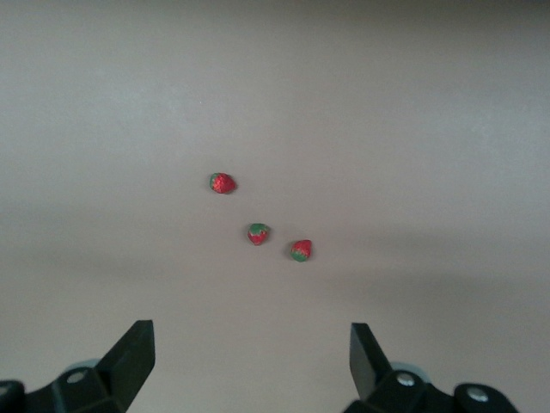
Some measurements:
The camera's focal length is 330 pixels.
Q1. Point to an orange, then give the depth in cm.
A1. There isn't an orange in this view.

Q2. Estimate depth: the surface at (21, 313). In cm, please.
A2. 59 centimeters

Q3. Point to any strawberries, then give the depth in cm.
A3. (301, 250), 52 centimeters

